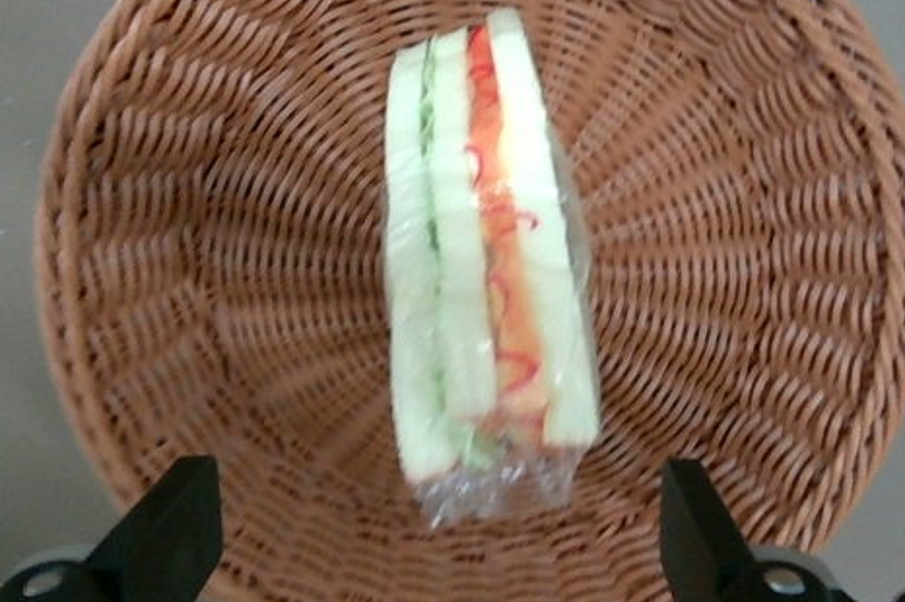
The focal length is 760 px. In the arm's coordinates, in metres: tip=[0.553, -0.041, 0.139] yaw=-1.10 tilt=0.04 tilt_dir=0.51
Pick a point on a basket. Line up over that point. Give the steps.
Basket: pixel (733, 121)
Where the gripper would land: (449, 450)
Offset right in the picture ≈ 0.099 m
Offset up in the picture ≈ 0.075 m
Picture right, in the arm's axes = (cos(yaw), sin(yaw)) = (cos(-1.10), sin(-1.10)) = (0.454, -0.891)
Picture up, in the arm's axes = (-sin(yaw), cos(yaw)) = (0.891, 0.454)
Move = offset right × picture right + offset up × picture up = 0.099 × (0.454, -0.891) + 0.075 × (0.891, 0.454) = (0.112, -0.054) m
New position = tip + move = (0.553, -0.041) + (0.112, -0.054) = (0.665, -0.095) m
Length of the move = √(0.112² + (-0.054)²) = 0.124 m
Lined up to begin with (within 0.02 m)? 0.124 ≥ 0.02, so no
